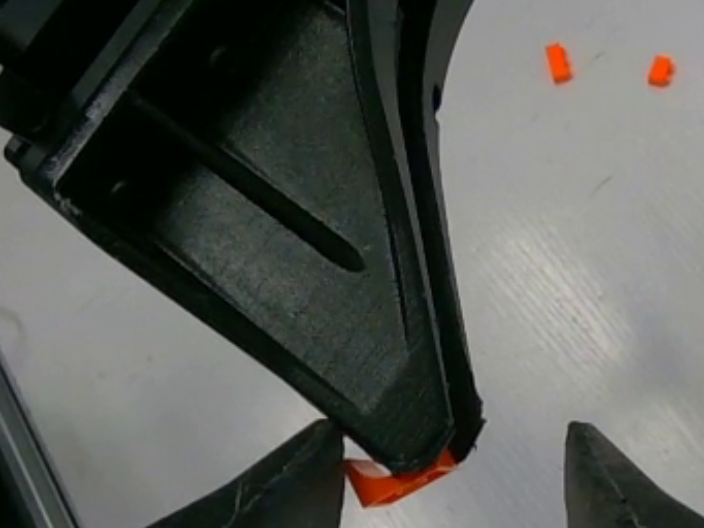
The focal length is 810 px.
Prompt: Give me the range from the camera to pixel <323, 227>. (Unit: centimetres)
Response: 15.1 centimetres

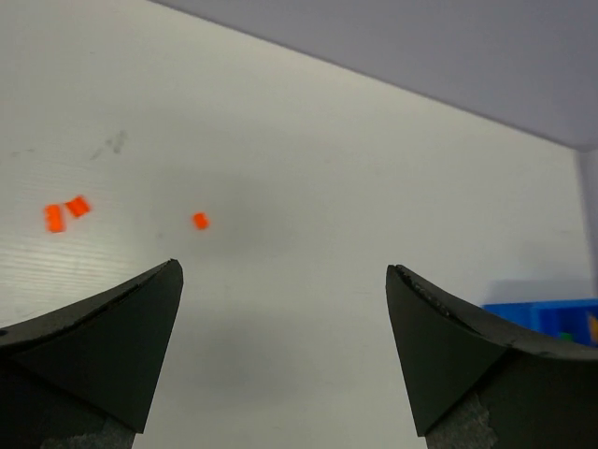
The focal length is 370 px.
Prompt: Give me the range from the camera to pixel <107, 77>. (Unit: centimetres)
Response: 37.1 centimetres

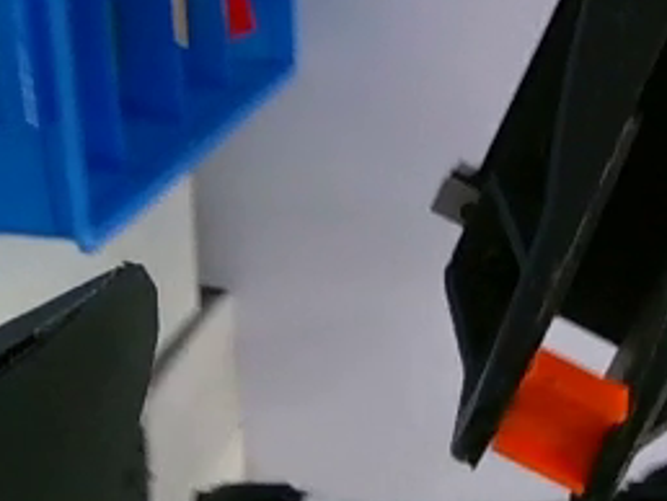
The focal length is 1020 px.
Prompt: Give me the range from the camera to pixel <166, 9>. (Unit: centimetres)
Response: 60.0 centimetres

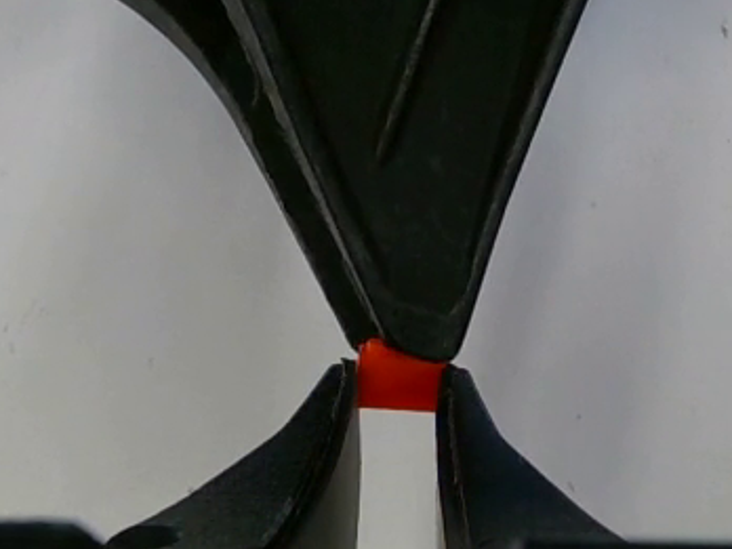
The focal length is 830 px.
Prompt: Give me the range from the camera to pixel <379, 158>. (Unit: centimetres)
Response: 13.9 centimetres

